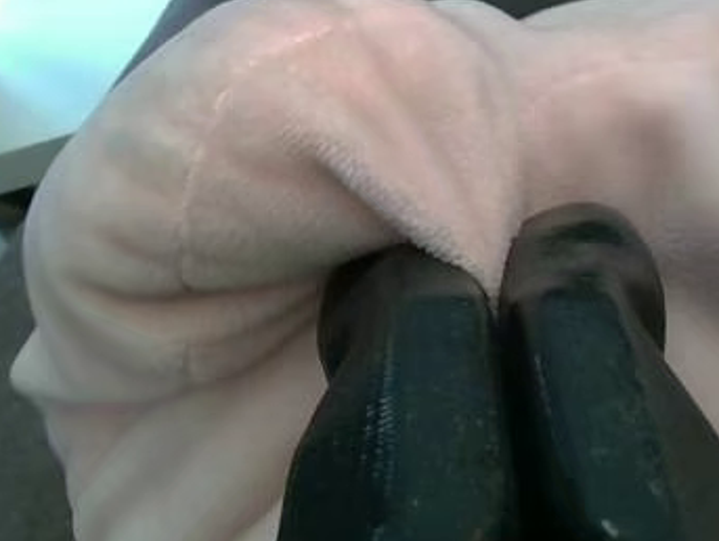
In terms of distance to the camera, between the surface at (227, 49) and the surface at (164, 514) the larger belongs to the surface at (164, 514).
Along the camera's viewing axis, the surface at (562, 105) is 11 centimetres out.
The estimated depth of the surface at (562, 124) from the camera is 10 centimetres.
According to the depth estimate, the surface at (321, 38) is 9 centimetres from the camera.
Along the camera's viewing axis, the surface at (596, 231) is 9 centimetres out.
